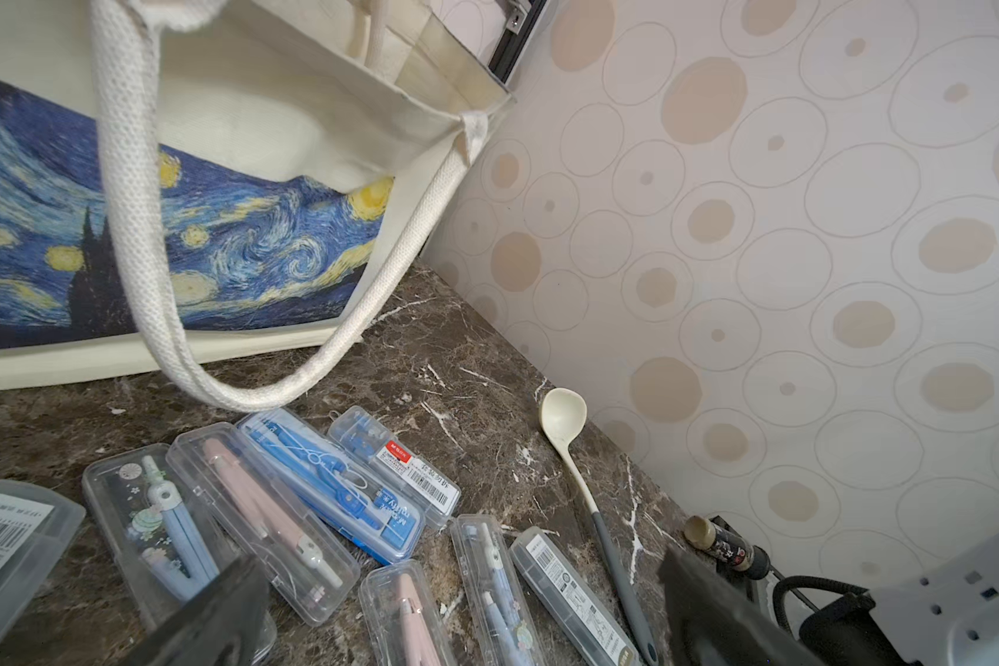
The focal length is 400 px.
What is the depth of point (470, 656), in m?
0.27
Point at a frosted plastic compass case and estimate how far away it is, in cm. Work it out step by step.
Position in the image: (276, 530)
Opposite edges: (190, 431), (341, 602)
Size in pixels = √((341 − 190)² + (602 − 431)²) = 228 px
True size ≈ 13.9 cm
Depth = focal length × true size ÷ size in pixels = 400 × 13.9 ÷ 228 = 24.4 cm
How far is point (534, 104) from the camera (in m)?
0.69
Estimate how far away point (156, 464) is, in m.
0.24
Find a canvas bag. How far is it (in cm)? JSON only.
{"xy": [269, 74], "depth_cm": 17.9}
